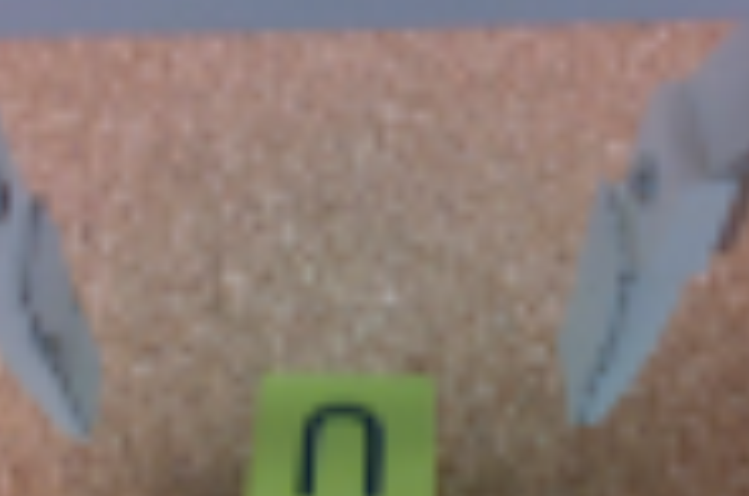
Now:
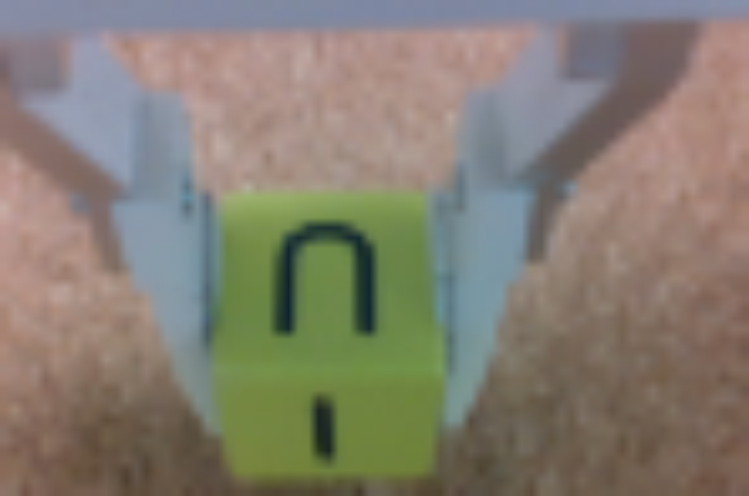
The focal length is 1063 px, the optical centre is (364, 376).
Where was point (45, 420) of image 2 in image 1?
[125, 485]
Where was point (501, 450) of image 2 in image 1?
out of view
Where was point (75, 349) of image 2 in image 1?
[153, 419]
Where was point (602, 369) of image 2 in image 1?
[628, 447]
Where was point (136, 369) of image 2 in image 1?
[206, 438]
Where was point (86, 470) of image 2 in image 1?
out of view
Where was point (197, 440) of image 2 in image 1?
out of view
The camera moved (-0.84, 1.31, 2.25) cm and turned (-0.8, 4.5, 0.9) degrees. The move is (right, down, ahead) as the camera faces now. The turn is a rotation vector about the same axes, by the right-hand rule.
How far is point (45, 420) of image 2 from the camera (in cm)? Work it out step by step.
Match in image 1: (125, 485)
Lens distortion: small
Corrected for the turn = (125, 485) rotated by (0.8, -4.5, -0.9) degrees = (38, 477)
Disparity in y = 477 − 420 = 57 px
Pixels from centre = 477 − 376 = 101 px
Depth = (focal length × move down − pixels from centre × move ahead) ÷ disparity = (1063 × 1.31 − 101 × 2.25) ÷ 57 = (1392.53 − 227.25) ÷ 57 = 1165.28 ÷ 57 = 20.4 cm
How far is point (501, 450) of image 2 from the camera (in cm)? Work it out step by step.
Match in image 1: out of view, so can't triangulate
Depth ≈ 20.7 cm
